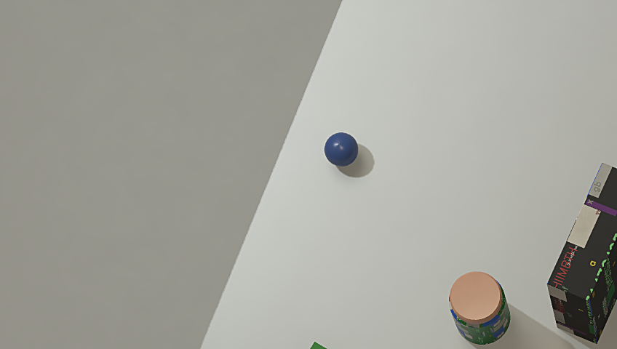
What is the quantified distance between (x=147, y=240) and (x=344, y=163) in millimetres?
887

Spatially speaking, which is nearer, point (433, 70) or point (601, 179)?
point (601, 179)

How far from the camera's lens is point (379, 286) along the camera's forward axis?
3.48 m

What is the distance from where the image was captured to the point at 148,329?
169.26 inches

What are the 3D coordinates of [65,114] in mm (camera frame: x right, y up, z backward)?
(-382, 94, -4428)

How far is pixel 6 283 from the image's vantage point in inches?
171.46

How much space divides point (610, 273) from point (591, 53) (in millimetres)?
355

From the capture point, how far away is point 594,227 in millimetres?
3261

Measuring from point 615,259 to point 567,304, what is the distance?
77 mm

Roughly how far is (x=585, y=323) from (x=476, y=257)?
193 mm

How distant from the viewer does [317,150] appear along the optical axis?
3.55 meters

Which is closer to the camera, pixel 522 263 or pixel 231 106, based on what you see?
pixel 522 263

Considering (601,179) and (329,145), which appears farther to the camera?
(329,145)

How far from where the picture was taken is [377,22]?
11.788 feet

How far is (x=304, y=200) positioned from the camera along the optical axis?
3.53 metres

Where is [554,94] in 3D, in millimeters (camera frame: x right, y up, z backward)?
(308, 101, -3529)

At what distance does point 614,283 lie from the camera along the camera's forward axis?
11.054ft
